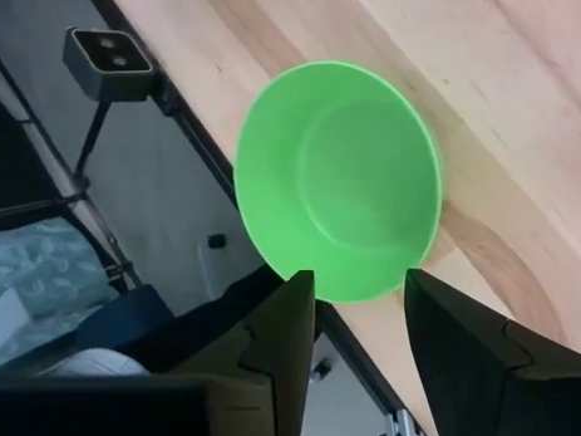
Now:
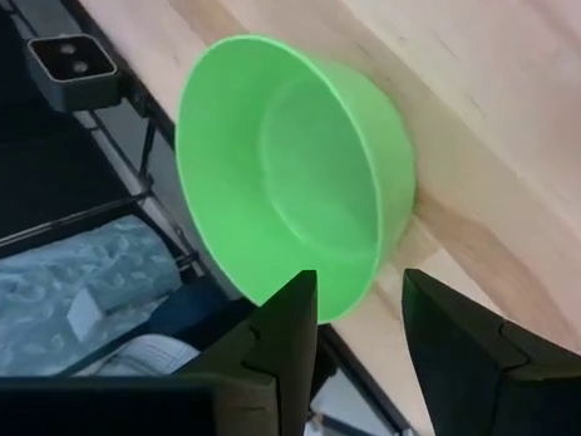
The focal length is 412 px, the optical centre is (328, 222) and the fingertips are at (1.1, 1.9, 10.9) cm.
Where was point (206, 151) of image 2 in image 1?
[261, 149]
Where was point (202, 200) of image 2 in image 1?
[250, 191]
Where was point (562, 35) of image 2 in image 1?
[571, 99]
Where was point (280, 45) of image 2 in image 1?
[373, 73]
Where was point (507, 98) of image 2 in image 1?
[525, 137]
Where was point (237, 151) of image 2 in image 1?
[283, 153]
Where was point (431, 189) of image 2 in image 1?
[452, 199]
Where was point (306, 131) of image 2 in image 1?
[348, 143]
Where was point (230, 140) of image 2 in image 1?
[280, 143]
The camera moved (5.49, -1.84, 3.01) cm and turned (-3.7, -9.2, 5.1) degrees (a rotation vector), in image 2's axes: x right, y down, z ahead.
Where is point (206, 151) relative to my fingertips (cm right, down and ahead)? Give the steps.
In image 1: (261, 149)
Lens distortion: small
With the camera's turn undone = (261, 149) rotated by (3.7, 9.2, -5.1) degrees = (320, 126)
Parallax in x = 320 − 206 = 114 px
Pixels from centre = 320 − 328 = -8 px
Depth = (focal length × move right − pixels from centre × move ahead) ÷ parallax = (412 × 5.49 − (-8) × 3.01) ÷ 114 = (2261.88 − (-24.08)) ÷ 114 = 2285.96 ÷ 114 = 20.1 cm
Right of the camera = (x − centre x) × depth ÷ focal length = (206 − 328) × 20.1 ÷ 412 = -6.0 cm
Down from the camera = (y − centre y) × depth ÷ focal length = (151 − 222) × 20.1 ÷ 412 = -3.5 cm
Offset = (right, down, depth) − fingertips = (-6.0, -3.5, 20.1) − (1.1, 1.9, 10.9) = (-7.1, -5.4, 9.2) cm
Between the fingers? no
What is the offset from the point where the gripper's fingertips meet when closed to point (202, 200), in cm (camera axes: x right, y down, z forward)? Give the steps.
In image 1: (250, 191)
Lens distortion: small
With the camera's turn undone = (250, 191) rotated by (3.7, 9.2, -5.1) degrees = (313, 169)
Parallax in x = 313 − 202 = 111 px
Pixels from centre = 313 − 328 = -15 px
Depth = (focal length × move right − pixels from centre × move ahead) ÷ parallax = (412 × 5.49 − (-15) × 3.01) ÷ 111 = (2261.88 − (-45.15)) ÷ 111 = 2307.03 ÷ 111 = 20.8 cm
Right of the camera = (x − centre x) × depth ÷ focal length = (202 − 328) × 20.8 ÷ 412 = -6.4 cm
Down from the camera = (y − centre y) × depth ÷ focal length = (200 − 222) × 20.8 ÷ 412 = -1.1 cm
Offset = (right, down, depth) − fingertips = (-6.4, -1.1, 20.8) − (1.1, 1.9, 10.9) = (-7.5, -3.0, 9.9) cm
Between the fingers? no
